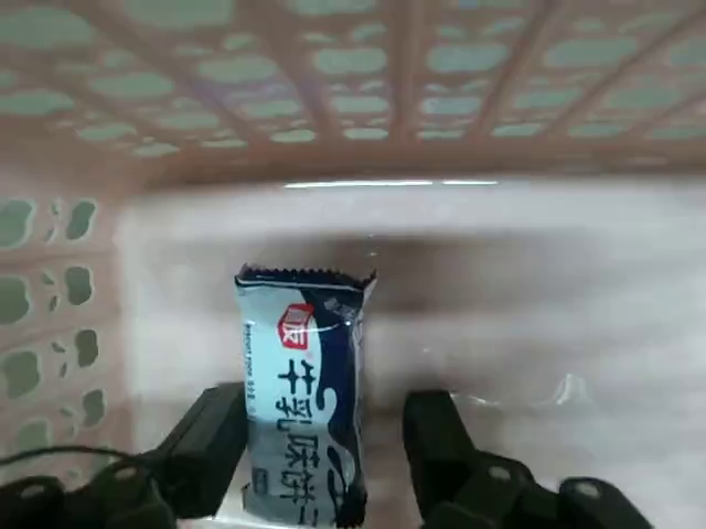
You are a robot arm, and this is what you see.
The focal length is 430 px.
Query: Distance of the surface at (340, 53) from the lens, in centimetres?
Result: Roughly 7.6 cm.
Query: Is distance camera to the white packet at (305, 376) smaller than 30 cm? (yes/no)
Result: yes
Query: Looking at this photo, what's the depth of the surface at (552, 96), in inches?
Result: Roughly 3.8 in from the viewpoint.
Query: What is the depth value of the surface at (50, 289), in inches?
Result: It's 5.2 in away.
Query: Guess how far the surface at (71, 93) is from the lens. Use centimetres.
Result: The surface at (71, 93) sits about 8.6 cm away.
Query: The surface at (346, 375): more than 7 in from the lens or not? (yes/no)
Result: no
